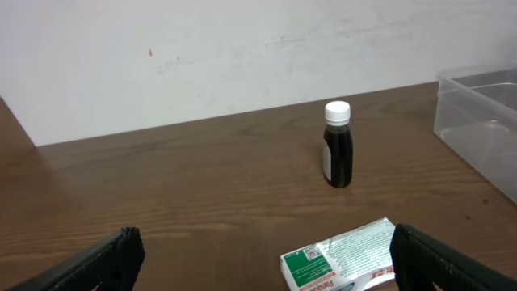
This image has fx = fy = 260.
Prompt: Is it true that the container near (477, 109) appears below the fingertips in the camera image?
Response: No.

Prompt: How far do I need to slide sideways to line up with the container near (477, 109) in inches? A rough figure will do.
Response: Right: 11 in.

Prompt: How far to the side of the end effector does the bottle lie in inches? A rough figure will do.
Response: Right: 4 in.

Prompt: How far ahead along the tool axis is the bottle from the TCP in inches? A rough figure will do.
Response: 9 in.

